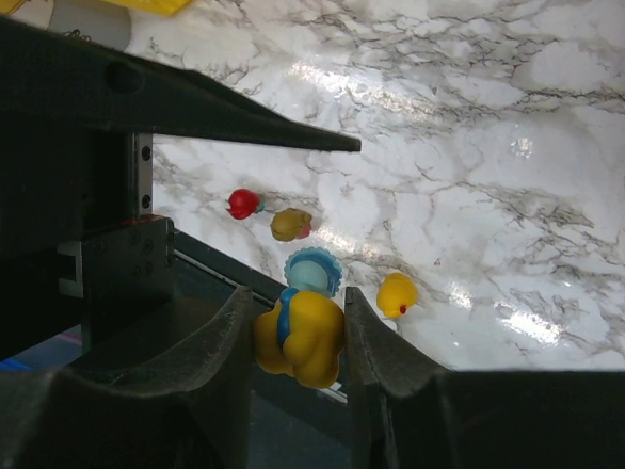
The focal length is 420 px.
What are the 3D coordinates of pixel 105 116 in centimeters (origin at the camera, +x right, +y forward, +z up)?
(-5.4, 11.0, 3.1)

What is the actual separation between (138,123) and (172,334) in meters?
0.083

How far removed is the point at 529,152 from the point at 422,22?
173 millimetres

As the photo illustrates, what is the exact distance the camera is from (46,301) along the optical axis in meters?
0.146

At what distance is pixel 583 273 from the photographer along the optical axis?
41.4cm

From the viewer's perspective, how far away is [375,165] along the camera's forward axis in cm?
47.0

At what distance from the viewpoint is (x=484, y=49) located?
1.365 feet

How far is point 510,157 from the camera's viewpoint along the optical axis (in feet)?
1.385

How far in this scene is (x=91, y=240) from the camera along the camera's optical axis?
0.144 meters

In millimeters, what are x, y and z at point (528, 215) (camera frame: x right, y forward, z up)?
(222, 424, 19)

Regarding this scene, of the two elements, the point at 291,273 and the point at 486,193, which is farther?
the point at 486,193

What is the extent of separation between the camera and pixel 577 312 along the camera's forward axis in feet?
1.382

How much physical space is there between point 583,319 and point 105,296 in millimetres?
448

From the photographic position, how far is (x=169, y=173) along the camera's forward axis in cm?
56.7

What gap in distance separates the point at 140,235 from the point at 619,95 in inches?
17.15

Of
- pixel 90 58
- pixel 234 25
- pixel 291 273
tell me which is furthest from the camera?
pixel 234 25

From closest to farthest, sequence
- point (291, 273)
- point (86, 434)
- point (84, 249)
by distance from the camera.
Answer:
point (86, 434) → point (84, 249) → point (291, 273)

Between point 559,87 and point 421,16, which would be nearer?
point 559,87

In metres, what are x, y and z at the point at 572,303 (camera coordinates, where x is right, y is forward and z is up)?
(0.267, 0.422, -0.071)

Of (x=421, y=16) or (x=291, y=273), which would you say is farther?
(x=421, y=16)

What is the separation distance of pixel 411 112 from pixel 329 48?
0.118 metres

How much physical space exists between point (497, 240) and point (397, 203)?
0.113m

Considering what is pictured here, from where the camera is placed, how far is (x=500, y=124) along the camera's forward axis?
0.421 metres
